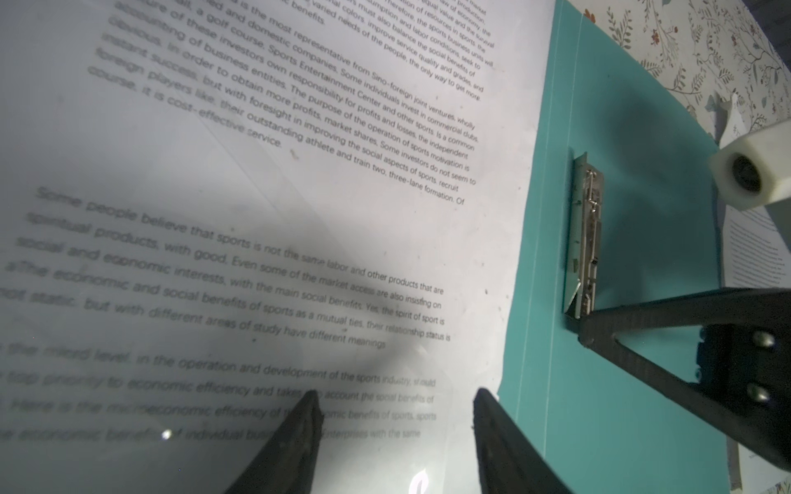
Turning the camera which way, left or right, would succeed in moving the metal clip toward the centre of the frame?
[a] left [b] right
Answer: [b]
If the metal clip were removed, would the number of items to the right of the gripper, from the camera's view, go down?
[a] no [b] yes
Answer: [b]
